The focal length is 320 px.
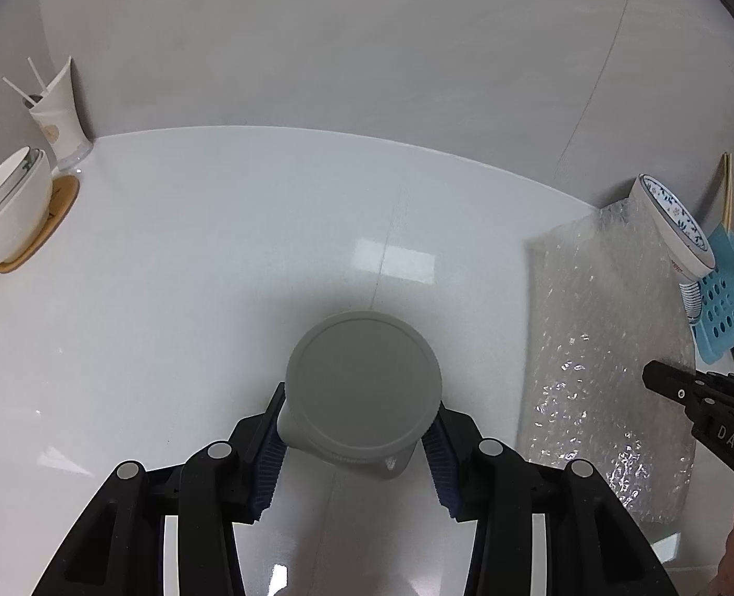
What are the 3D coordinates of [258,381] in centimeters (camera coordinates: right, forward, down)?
(-7.1, 19.6, 5.4)

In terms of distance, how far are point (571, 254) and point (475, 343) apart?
17.9 cm

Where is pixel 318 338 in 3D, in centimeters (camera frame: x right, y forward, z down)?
(-1.2, 7.5, 1.0)

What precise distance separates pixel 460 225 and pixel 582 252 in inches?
6.14

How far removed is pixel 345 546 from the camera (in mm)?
146

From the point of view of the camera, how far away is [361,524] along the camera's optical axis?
154 millimetres

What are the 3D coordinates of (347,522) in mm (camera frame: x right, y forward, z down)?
(-10, 154, 132)

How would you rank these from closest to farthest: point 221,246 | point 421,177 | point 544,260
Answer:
point 221,246
point 544,260
point 421,177

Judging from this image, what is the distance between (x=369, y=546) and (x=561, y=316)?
0.238 m

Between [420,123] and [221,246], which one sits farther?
[420,123]

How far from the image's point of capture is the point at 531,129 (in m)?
0.302

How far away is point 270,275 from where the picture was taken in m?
0.242

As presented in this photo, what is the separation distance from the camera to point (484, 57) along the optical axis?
0.246 metres

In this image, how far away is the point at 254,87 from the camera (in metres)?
0.314

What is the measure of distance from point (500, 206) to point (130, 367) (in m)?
0.380

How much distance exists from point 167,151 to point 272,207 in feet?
0.705

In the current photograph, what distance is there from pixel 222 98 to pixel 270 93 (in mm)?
71

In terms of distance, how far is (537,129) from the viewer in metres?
0.300

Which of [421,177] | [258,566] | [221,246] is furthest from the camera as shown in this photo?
[421,177]

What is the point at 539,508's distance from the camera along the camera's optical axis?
0.059 metres

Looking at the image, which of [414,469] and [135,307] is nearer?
[414,469]

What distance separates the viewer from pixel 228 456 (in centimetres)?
6.9

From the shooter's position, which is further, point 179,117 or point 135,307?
point 179,117
